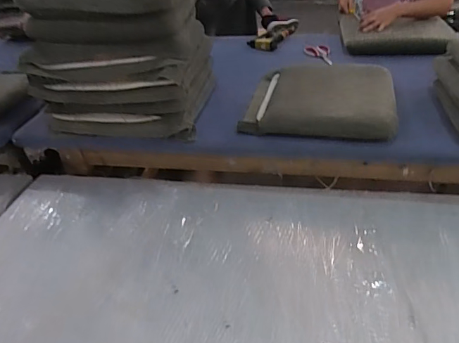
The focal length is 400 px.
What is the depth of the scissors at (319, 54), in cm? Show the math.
Opposite edges: (303, 49), (332, 62)
Actual span across the view: about 13.0 cm
Apparent span = sqrt((332 - 303)^2 + (62 - 49)^2) = 32 px
Depth = focal length * actual span / apparent span = 400 * 13.0 / 32 = 162.5 cm
